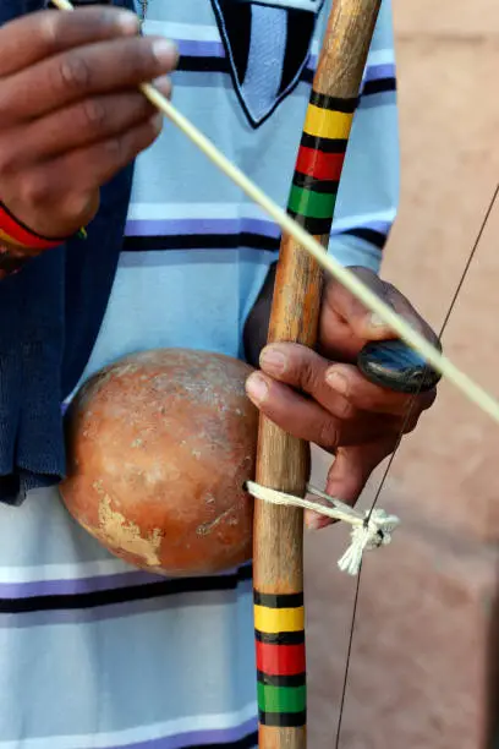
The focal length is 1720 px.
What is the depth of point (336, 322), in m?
1.017
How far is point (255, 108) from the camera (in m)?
1.163
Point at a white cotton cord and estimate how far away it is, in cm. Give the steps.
Location: (339, 510)
Edges: (247, 481), (388, 544)
Span in the image = √((388 − 247)² + (544 − 481)²) = 154 px
Real span ≈ 9.2 cm
Distance from the camera = focal length × real span ÷ span in the image = 1720 × 9.2 ÷ 154 = 102.8 cm
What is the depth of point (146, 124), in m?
0.892
